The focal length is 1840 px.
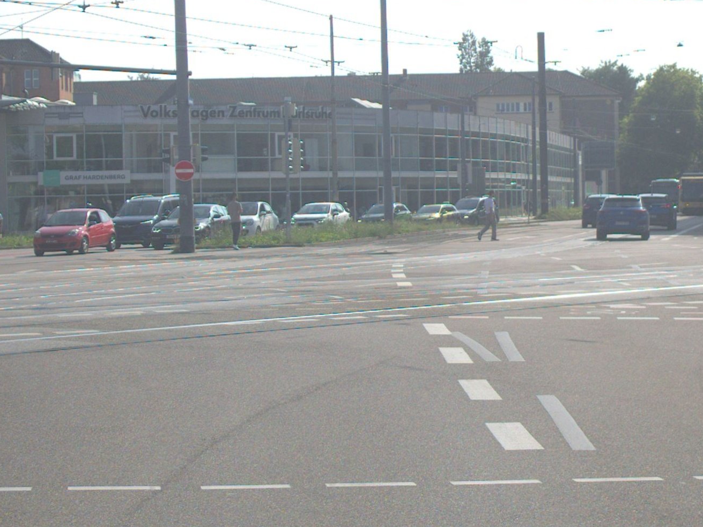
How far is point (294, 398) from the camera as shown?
575 inches

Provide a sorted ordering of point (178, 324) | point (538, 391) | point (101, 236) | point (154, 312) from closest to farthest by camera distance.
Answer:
point (538, 391) < point (178, 324) < point (154, 312) < point (101, 236)

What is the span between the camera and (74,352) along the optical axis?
1819 centimetres

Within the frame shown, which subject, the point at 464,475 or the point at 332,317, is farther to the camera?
the point at 332,317

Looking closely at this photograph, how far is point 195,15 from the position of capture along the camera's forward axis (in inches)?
2129

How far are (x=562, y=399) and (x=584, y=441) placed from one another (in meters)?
2.43

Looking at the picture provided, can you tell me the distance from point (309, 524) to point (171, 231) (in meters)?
51.6

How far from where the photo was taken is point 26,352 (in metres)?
18.4

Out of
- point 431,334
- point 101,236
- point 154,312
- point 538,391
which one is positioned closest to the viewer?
point 538,391

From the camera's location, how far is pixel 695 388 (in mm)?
15316

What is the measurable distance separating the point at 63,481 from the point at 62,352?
8067 millimetres

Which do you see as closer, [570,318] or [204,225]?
[570,318]

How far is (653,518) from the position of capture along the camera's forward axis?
9.16m

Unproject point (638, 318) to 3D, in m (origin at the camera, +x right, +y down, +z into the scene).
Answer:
(3.52, 0.66, 22.54)

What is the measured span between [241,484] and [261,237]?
48.8 m

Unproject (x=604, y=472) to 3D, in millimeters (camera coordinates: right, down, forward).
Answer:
(1474, 1211, 10727)

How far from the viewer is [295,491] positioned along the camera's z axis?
32.9 ft

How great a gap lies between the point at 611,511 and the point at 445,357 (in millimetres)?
8536

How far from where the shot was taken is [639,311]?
2340 cm

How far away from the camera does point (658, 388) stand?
1532cm

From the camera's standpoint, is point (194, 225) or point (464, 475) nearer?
point (464, 475)

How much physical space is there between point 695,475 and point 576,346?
8375 mm

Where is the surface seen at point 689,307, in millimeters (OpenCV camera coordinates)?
(4428, 571, 24099)
